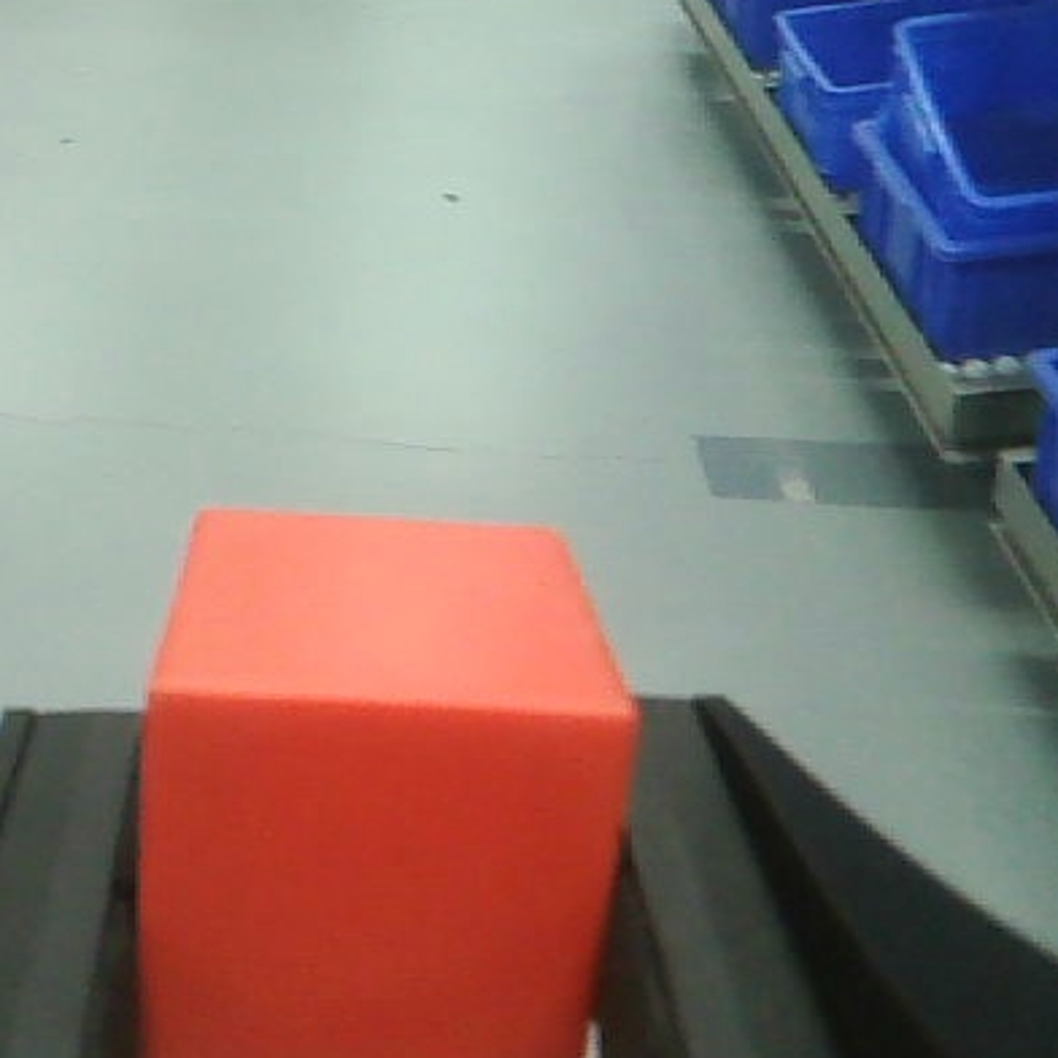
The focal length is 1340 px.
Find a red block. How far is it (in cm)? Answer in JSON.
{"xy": [395, 713], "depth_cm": 9.7}
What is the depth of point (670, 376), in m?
1.908
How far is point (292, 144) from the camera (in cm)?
248.5
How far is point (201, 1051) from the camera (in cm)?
10.9
